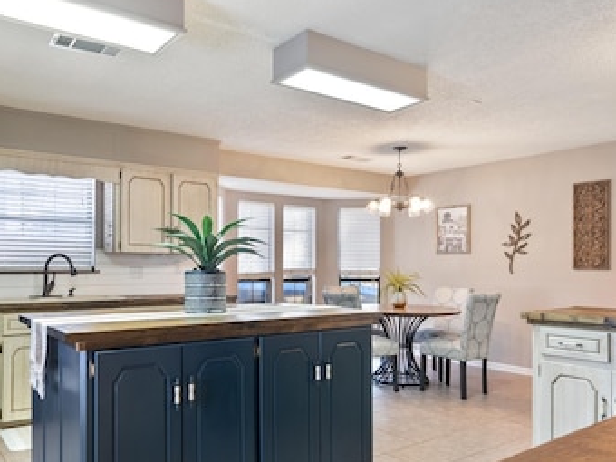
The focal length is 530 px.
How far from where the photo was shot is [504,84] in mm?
4004

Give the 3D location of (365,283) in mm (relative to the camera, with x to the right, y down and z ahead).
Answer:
(805, 797, 7992)

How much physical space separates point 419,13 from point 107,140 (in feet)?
9.68

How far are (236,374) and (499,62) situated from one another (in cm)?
260

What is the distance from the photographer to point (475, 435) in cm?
383

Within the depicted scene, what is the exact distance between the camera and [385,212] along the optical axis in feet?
18.8

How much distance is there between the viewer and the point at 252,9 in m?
2.76

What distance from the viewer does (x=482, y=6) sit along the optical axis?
2.85 m

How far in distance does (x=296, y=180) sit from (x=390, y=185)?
1.69m

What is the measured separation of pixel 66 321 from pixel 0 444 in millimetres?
1750

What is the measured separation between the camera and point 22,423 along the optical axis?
3.64m

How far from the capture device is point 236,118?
15.3 feet

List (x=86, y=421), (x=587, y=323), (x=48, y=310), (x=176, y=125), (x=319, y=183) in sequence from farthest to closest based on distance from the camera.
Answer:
(x=319, y=183) → (x=176, y=125) → (x=48, y=310) → (x=587, y=323) → (x=86, y=421)

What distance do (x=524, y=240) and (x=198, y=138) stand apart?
383 centimetres

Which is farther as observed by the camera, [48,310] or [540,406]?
[48,310]

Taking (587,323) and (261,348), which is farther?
(587,323)

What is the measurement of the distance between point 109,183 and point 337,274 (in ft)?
13.5

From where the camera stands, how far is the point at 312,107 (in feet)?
14.4

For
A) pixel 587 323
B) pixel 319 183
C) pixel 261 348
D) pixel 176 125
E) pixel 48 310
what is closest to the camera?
pixel 261 348

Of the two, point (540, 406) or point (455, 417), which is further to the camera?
point (455, 417)

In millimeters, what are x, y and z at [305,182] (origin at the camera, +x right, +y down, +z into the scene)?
(-65, -574, 6587)

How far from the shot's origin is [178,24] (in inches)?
98.4

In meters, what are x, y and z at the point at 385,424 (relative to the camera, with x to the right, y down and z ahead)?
(0.56, 1.47, 4.00)
